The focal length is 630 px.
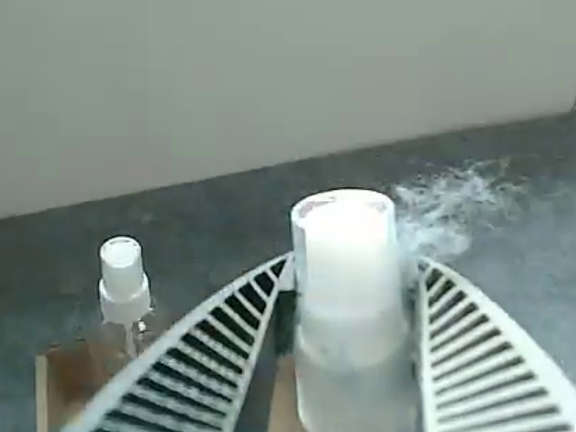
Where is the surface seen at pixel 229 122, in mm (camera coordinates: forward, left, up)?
(528, 48, 78)

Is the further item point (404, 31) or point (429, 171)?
point (429, 171)

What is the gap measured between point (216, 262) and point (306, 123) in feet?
0.508

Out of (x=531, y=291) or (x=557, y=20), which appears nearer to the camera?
(x=531, y=291)

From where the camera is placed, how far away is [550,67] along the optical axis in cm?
64.8

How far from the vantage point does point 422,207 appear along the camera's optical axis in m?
0.559

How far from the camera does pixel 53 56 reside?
436 mm

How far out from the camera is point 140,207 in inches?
21.10

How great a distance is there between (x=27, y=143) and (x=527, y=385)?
1.457ft

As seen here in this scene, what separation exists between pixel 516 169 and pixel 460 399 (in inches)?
22.22

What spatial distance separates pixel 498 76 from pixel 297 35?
0.794ft

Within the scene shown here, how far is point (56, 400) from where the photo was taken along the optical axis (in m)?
0.375

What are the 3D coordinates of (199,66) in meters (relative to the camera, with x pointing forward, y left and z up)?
(0.485, 0.068, 0.115)

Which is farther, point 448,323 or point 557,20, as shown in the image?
point 557,20

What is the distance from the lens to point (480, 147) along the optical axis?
64.0cm

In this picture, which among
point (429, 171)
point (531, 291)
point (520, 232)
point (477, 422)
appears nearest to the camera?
point (477, 422)

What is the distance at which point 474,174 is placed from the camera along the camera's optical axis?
1.980 ft

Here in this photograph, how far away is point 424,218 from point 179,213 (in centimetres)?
21.0

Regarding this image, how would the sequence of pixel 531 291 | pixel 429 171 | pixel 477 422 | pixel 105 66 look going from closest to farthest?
pixel 477 422, pixel 105 66, pixel 531 291, pixel 429 171

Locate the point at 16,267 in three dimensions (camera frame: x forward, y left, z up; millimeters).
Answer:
(478, 197, -37)

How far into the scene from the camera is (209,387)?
3.93 inches

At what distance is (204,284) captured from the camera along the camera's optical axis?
0.476 metres

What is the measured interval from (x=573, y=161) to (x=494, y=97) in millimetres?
105
